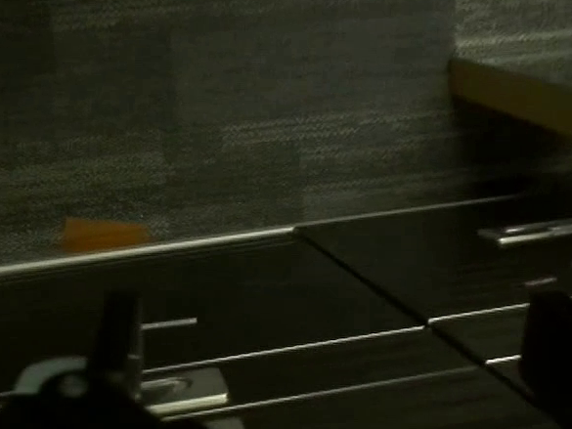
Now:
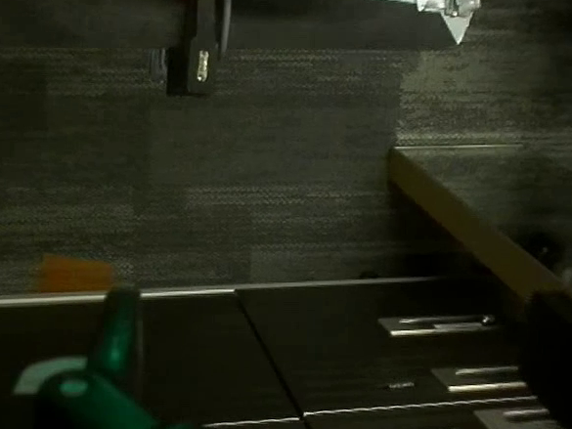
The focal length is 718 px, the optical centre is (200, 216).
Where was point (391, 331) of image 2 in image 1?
[500, 239]
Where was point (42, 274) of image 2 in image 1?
[66, 242]
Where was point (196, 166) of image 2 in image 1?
[230, 100]
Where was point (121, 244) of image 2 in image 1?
[153, 199]
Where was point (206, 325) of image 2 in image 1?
[272, 258]
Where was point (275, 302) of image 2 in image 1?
[346, 231]
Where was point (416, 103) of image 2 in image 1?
[473, 2]
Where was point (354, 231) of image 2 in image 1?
[417, 159]
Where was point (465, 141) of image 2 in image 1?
[534, 42]
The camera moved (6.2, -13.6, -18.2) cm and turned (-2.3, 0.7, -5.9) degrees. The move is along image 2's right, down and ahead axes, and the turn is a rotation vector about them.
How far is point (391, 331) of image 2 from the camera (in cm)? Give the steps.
Match in image 1: (500, 239)
Lens distortion: small
With the camera's turn undone = (500, 239) rotated by (2.3, -0.7, 5.9) degrees = (487, 240)
Shift in x = 487 - 391 = 96 px
Pixels from centre = 487 - 200 = 287 px
Depth = (focal length * move right - pixels from centre * move ahead) / shift = (718 * 6.2 - 287 * (-18.2)) / 96 = (4451.6 - (-5223.4)) / 96 = 9675 / 96 = 100.8 cm
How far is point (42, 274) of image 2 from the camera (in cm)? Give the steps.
Match in image 1: (66, 242)
Lens distortion: small
With the camera's turn undone = (66, 242) rotated by (2.3, -0.7, 5.9) degrees = (56, 199)
Shift in y = 199 - 274 = -75 px
Pixels from centre = 199 - 216 = -17 px
Depth = (focal length * move down - pixels from centre * move ahead) / shift = (718 * (-13.6) - (-17) * (-18.2)) / (-75) = (-9764.8 - 309.4) / (-75) = -10074.2 / (-75) = 134.3 cm
